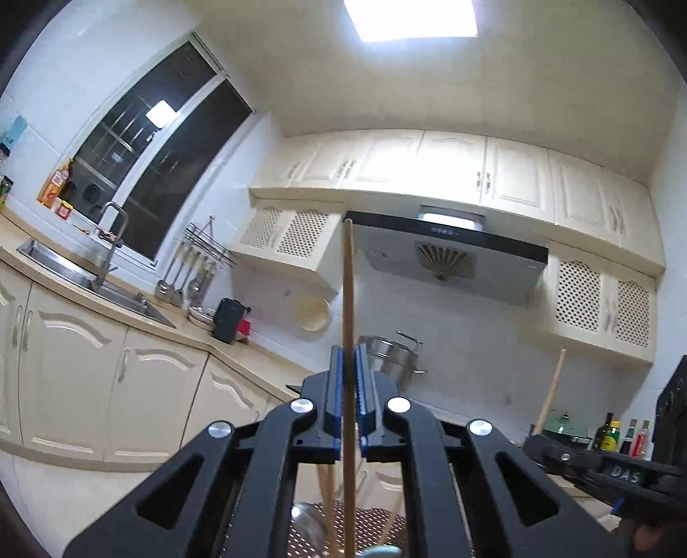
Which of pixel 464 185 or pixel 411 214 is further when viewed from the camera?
pixel 411 214

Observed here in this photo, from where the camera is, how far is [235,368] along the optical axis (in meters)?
0.985

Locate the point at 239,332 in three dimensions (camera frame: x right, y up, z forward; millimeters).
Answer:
(-683, -290, 1593)

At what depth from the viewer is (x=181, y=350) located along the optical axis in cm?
93.5

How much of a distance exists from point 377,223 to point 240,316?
0.871 m

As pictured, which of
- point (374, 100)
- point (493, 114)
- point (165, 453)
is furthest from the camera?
point (374, 100)

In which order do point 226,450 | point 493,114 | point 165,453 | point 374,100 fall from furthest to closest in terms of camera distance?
point 374,100 > point 493,114 > point 165,453 > point 226,450

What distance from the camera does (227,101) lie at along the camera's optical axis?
1.373m

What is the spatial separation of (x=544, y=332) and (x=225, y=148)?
6.838ft

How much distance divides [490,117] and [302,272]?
138.2 centimetres

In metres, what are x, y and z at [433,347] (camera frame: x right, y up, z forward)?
(0.454, -0.308, 1.292)

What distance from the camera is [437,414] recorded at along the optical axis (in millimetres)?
1127

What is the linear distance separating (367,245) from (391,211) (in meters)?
0.226

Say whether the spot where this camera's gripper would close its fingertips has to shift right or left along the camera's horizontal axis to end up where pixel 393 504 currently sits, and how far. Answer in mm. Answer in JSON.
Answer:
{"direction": "right", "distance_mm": 148}

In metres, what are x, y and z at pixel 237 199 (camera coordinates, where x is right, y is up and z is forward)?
(-0.751, 0.609, 1.651)

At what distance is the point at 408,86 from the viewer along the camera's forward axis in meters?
1.105

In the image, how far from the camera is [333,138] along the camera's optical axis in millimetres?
1573

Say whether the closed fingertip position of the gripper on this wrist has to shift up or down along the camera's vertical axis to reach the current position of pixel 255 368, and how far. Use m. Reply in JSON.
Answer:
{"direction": "down", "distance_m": 0.307}

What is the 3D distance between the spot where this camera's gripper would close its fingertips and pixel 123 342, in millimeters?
986

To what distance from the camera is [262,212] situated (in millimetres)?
1707

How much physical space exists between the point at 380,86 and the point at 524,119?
32.17 inches

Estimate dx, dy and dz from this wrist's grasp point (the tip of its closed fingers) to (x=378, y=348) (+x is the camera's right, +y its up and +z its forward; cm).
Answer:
(13.0, -20.7, 89.9)

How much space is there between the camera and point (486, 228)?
3.653 ft

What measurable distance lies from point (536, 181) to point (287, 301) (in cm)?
162.8

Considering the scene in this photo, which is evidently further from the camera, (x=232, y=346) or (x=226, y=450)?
(x=232, y=346)

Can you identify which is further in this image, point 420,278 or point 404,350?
point 420,278

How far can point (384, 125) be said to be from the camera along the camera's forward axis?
1.437m
